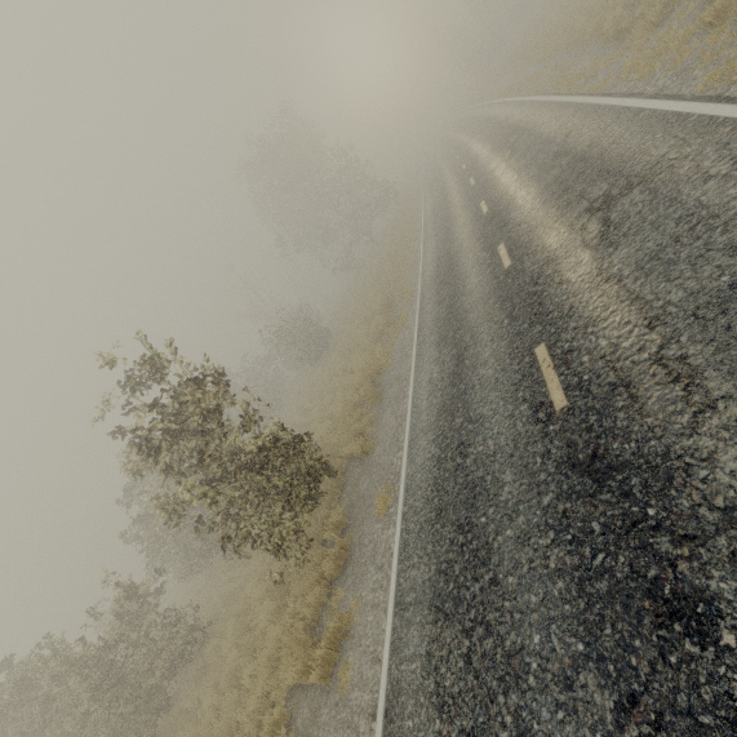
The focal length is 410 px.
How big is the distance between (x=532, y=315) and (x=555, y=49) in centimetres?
1918

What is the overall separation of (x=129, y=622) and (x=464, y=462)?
12.8 m

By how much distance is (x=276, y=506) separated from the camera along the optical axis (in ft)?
25.9

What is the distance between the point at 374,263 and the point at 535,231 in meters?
25.9

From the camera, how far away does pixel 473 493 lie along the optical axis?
5.79 m

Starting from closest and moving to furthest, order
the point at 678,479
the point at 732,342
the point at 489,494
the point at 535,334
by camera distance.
the point at 678,479 < the point at 732,342 < the point at 489,494 < the point at 535,334

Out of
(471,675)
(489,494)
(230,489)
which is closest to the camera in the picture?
(471,675)

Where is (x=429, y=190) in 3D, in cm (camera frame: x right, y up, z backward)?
(437, 1286, -3057)

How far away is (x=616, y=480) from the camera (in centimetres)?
397

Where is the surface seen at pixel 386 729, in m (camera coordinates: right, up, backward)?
(0.21, -4.31, -4.77)

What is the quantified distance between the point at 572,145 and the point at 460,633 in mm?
10866

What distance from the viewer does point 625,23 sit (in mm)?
11807

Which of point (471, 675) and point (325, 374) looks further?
point (325, 374)

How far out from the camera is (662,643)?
290 centimetres

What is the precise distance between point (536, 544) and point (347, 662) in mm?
4184

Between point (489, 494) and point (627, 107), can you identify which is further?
point (627, 107)

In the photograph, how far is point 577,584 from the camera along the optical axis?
369cm

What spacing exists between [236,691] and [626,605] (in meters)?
9.66

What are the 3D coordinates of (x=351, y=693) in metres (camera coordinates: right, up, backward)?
(-0.25, -4.85, -5.97)

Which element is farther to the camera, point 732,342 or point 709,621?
point 732,342

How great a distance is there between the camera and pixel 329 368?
24.9m

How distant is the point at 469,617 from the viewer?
180 inches

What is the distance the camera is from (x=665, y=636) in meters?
2.91
